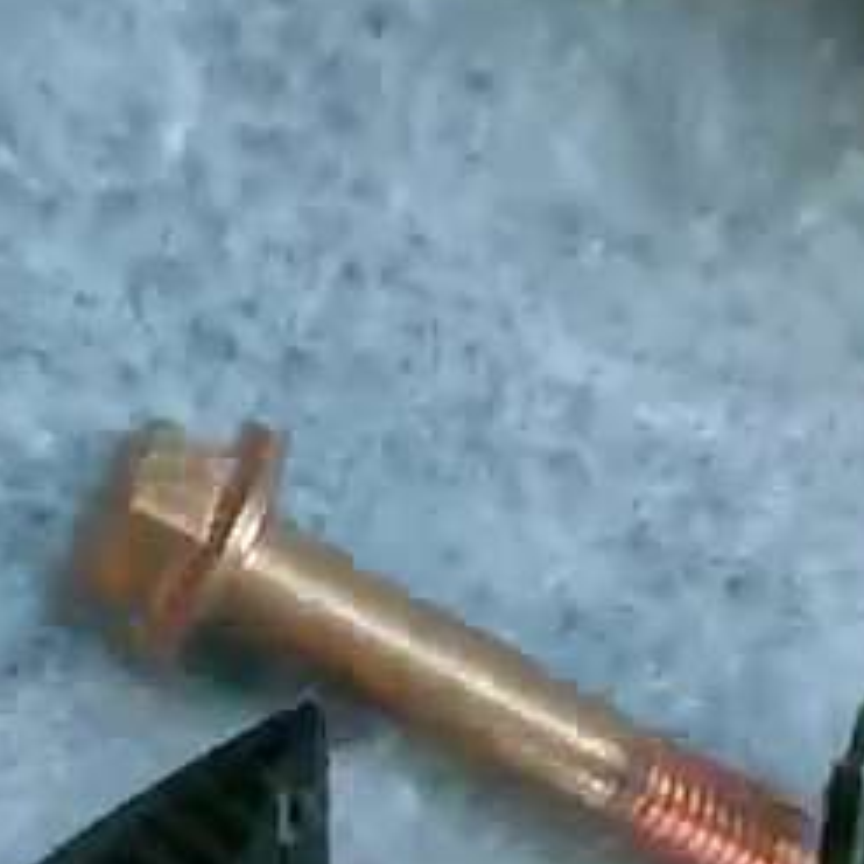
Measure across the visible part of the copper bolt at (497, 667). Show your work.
Real size ≈ 6.2 cm
Edges: (104, 494), (786, 794)
Apparent size = √((786 - 104)² + (794 - 494)²) = 745 px
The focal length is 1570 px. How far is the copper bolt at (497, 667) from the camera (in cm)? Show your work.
Depth = focal length · real size / apparent size = 1570 · 6.2 / 745 = 13.1 cm
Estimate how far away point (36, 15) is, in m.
0.113
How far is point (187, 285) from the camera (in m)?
0.119
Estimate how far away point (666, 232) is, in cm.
12.2
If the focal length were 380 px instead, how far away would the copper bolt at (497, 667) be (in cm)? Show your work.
Depth = focal length · real size / apparent size = 380 · 6.2 / 745 = 3.2 cm
